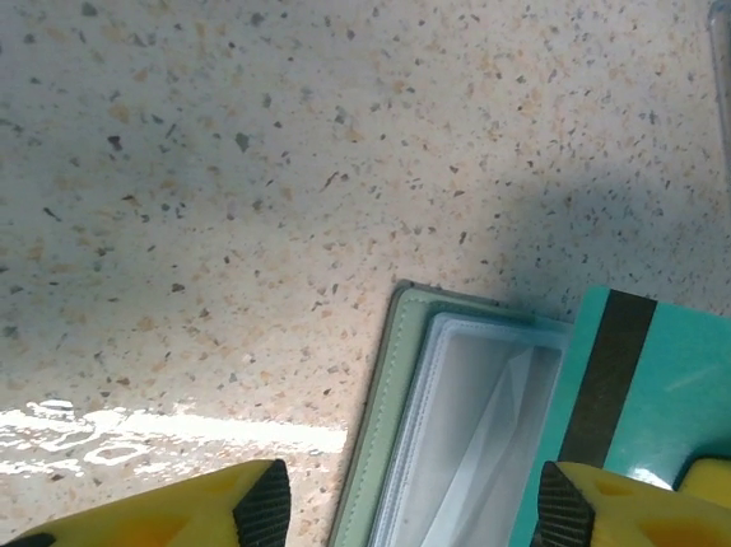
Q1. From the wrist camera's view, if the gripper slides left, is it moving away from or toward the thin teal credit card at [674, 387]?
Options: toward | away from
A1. away from

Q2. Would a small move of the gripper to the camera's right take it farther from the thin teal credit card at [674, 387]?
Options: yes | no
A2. no

